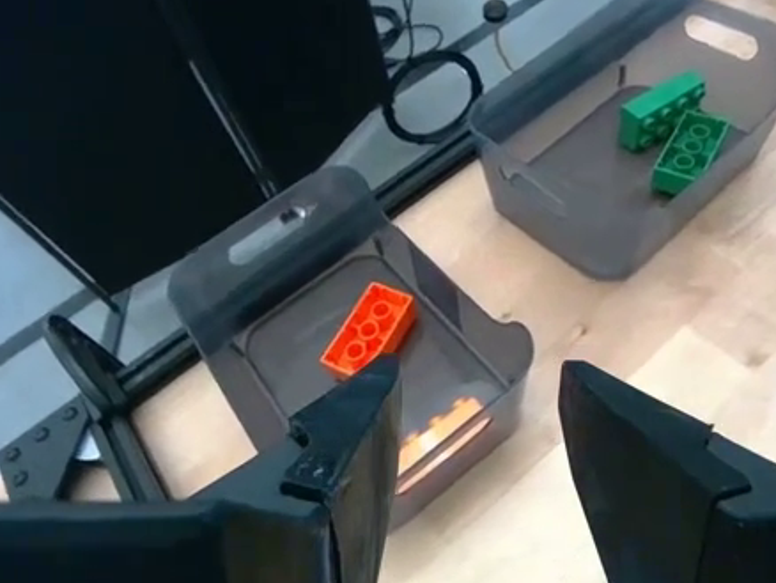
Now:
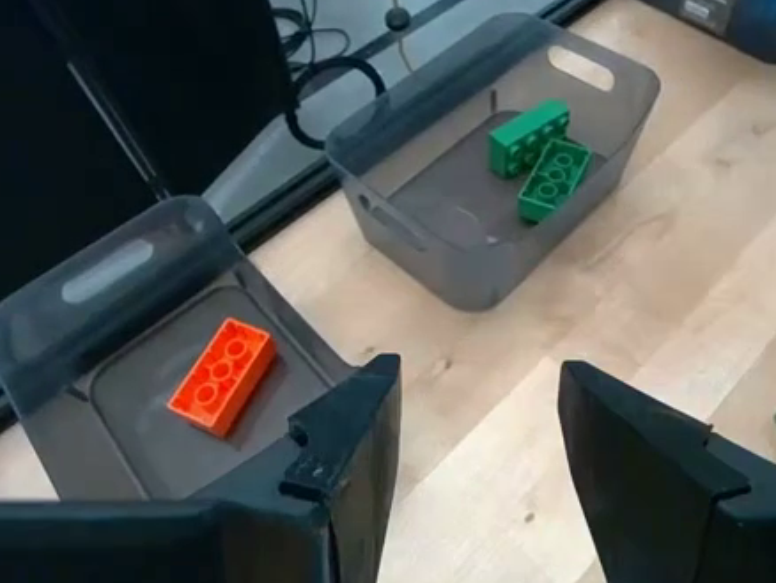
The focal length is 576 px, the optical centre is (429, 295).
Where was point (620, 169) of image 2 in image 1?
[762, 140]
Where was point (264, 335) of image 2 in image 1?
[407, 298]
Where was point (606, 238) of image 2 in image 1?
[745, 210]
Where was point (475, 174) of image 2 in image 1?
[606, 147]
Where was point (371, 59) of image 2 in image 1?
[467, 51]
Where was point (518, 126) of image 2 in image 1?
[651, 99]
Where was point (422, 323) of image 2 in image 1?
[556, 291]
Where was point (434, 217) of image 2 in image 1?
[564, 190]
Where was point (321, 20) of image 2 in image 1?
[416, 16]
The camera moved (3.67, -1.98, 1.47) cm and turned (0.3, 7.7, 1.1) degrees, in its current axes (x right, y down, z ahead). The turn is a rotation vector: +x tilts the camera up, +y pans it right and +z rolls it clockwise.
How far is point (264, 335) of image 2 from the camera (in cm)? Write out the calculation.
In image 1: (407, 298)
Lens distortion: small
With the camera's turn undone = (407, 298) rotated by (-0.3, -7.7, -1.1) degrees = (329, 302)
Parallax in x = 329 − 264 = 65 px
Pixels from centre = 329 − 429 = -100 px
Depth = (focal length × move right − pixels from centre × move ahead) ÷ parallax = (576 × 3.67 − (-100) × 1.47) ÷ 65 = (2113.92 − (-147)) ÷ 65 = 2260.92 ÷ 65 = 34.8 cm
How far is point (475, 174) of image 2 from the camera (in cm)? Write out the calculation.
In image 1: (606, 147)
Lens distortion: small
With the camera's turn undone = (606, 147) rotated by (-0.3, -7.7, -1.1) degrees = (521, 152)
Parallax in x = 521 − 475 = 46 px
Pixels from centre = 521 − 429 = 92 px
Depth = (focal length × move right − pixels from centre × move ahead) ÷ parallax = (576 × 3.67 − 92 × 1.47) ÷ 46 = (2113.92 − 135.24) ÷ 46 = 1978.68 ÷ 46 = 43.0 cm
